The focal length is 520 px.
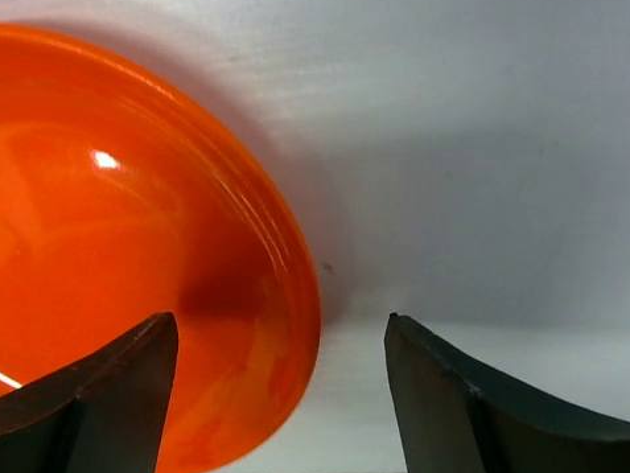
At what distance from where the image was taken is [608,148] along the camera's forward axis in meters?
0.127

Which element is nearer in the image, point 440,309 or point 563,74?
point 563,74

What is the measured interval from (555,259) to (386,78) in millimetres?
67

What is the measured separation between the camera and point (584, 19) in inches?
4.48

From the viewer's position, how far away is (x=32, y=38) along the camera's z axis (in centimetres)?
10.9

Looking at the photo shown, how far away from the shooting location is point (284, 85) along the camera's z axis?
123 millimetres

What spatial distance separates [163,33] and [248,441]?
12.2 centimetres

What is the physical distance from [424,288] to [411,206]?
26mm

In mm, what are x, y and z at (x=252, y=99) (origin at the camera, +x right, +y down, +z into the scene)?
(-15, -33, 125)

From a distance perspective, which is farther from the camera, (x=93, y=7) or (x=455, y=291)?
(x=455, y=291)

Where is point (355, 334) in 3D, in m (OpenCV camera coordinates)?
(0.012, 0.030, 0.159)

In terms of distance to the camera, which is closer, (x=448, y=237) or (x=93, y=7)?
(x=93, y=7)

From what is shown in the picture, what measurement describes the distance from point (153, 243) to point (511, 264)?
9.8 centimetres

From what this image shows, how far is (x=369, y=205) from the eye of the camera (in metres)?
0.137

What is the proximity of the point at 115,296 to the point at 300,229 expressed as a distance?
6.0cm

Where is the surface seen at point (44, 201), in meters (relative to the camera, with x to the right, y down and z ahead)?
(-0.075, -0.010, 0.138)

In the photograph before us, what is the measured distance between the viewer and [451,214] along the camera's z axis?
0.451 feet

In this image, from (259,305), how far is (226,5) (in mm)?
77

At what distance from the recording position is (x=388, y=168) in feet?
0.433

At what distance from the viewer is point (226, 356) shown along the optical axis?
0.155 m

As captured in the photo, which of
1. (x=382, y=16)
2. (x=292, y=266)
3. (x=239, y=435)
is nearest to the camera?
(x=382, y=16)

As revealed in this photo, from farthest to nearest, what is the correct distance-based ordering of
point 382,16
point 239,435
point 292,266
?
point 239,435 → point 292,266 → point 382,16

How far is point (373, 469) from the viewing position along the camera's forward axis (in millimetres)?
189
